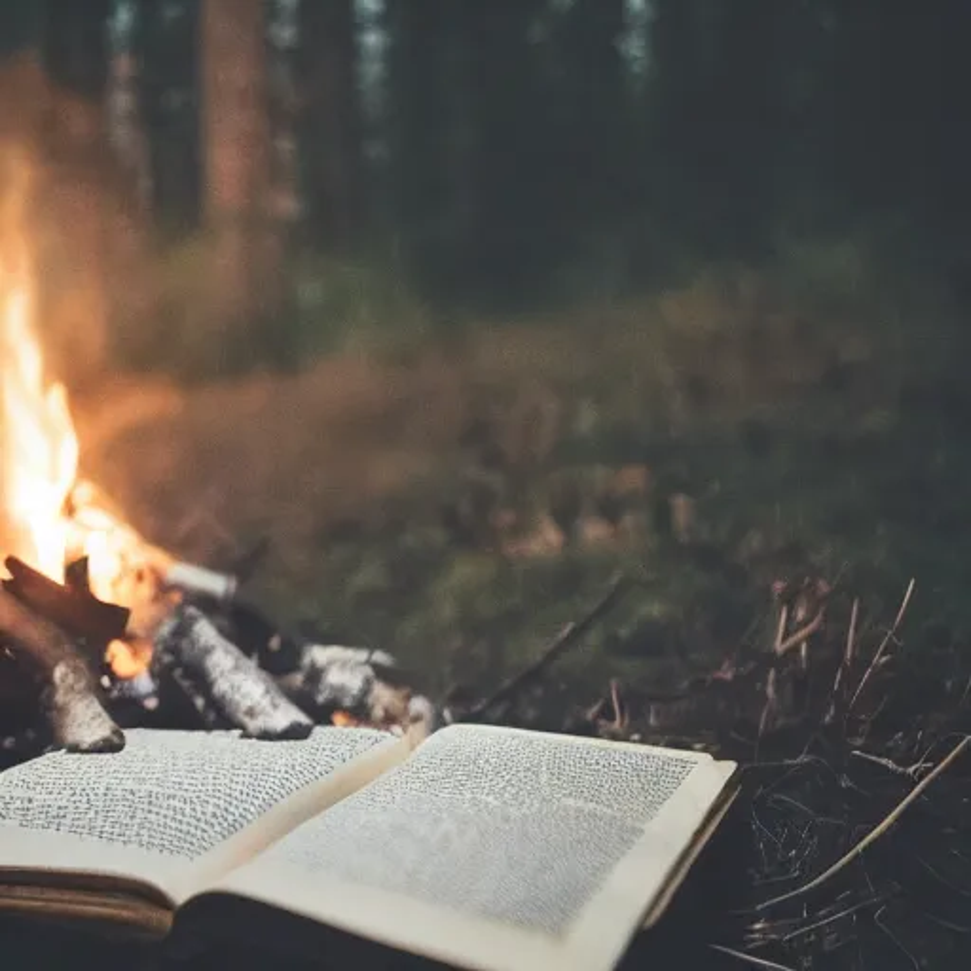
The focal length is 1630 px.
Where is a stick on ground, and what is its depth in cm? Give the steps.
Pixel: (552, 649)
Edges: (465, 717), (624, 585)
Span in pixels = √((624 − 465)² + (717 − 585)²) = 207 px
Actual span ≈ 15.1 cm
Distance = focal length × actual span ÷ span in pixels = 1630 × 15.1 ÷ 207 = 118.9 cm
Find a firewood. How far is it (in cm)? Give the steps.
Pixel: (226, 677)
Edges: (162, 624), (306, 736)
Span in pixels = √((306 − 162)² + (736 − 624)²) = 182 px
Actual span ≈ 12.7 cm
Distance = focal length × actual span ÷ span in pixels = 1630 × 12.7 ÷ 182 = 113.7 cm
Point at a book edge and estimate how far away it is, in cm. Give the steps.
Pixel: (291, 816)
Edges: (173, 894), (408, 738)
Span in pixels = √((408 − 173)² + (894 − 738)²) = 282 px
Actual span ≈ 16.1 cm
Distance = focal length × actual span ÷ span in pixels = 1630 × 16.1 ÷ 282 = 93.1 cm
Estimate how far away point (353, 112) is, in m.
1.209
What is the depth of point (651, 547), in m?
1.177
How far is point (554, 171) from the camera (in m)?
1.168
